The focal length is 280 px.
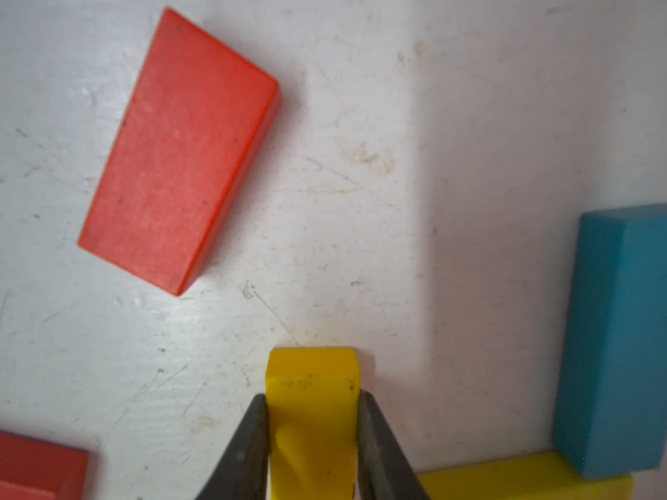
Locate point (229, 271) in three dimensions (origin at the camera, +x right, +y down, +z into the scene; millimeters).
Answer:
(-34, 7, 89)

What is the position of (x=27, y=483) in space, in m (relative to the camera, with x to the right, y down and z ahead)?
(-0.098, 0.070, 0.086)

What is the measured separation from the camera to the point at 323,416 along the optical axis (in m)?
0.08

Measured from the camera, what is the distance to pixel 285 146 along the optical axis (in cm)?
8.1

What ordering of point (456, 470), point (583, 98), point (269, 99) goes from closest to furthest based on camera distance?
1. point (269, 99)
2. point (583, 98)
3. point (456, 470)

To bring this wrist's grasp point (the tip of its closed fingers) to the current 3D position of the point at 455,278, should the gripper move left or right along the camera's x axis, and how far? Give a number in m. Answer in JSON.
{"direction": "right", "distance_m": 0.045}

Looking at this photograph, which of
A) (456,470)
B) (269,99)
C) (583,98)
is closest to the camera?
(269,99)

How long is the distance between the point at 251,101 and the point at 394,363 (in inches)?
3.61

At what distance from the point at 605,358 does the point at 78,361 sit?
0.572 feet

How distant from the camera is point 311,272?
92 mm

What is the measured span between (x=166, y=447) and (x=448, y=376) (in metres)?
0.11

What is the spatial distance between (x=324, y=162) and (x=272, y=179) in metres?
0.02

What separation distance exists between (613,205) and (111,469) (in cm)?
20.0

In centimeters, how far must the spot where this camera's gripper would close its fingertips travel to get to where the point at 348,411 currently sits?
1.4

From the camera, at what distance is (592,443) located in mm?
103

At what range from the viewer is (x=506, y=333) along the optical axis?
4.18 inches

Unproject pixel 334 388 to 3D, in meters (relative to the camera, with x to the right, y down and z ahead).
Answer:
(0.000, 0.038, 0.083)

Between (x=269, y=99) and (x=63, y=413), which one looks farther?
(x=63, y=413)

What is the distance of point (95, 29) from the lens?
70 millimetres

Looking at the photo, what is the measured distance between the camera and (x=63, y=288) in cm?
8.5

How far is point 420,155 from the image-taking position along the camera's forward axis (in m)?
0.09

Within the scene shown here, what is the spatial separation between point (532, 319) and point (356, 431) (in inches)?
2.91

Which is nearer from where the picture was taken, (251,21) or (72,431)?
(251,21)

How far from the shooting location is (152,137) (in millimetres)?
65

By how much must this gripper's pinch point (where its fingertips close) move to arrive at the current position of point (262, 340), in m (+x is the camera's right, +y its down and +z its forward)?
(-0.022, -0.021, 0.002)

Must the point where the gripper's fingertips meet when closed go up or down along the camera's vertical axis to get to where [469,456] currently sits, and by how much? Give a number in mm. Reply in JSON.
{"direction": "down", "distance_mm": 29}

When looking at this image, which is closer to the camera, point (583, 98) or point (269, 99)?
point (269, 99)
